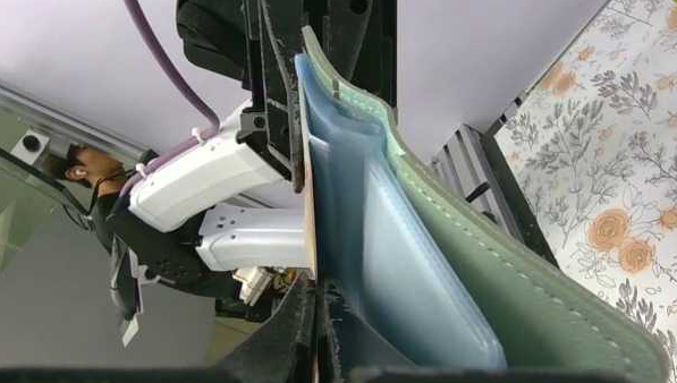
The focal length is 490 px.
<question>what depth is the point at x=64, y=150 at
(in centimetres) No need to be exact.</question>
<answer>77 centimetres.</answer>
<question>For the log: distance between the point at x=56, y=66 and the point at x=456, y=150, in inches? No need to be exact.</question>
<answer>24 inches.</answer>
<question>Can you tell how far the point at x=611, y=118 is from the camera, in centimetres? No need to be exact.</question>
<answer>49 centimetres.</answer>
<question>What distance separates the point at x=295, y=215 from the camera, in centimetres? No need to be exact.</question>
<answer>50 centimetres.</answer>
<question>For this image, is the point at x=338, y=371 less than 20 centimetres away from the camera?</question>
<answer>Yes.</answer>
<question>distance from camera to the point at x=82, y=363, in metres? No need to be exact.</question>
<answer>2.05 metres.</answer>
